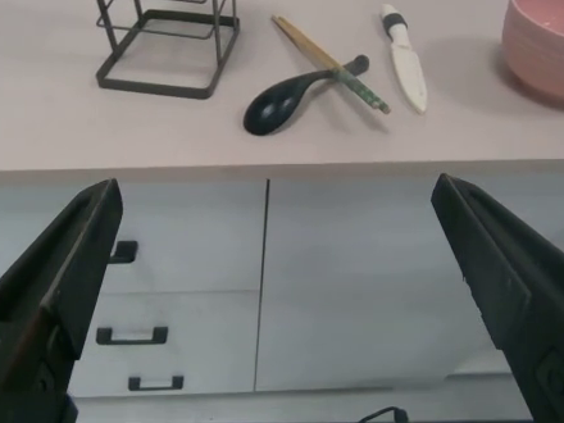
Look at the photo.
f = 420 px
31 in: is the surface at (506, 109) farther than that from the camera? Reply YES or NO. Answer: NO
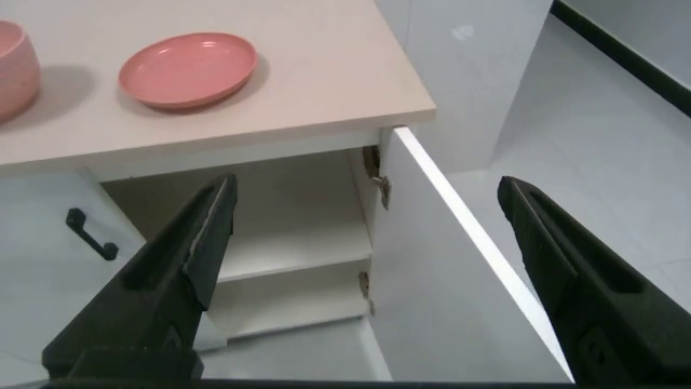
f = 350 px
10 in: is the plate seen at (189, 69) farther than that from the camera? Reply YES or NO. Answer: YES
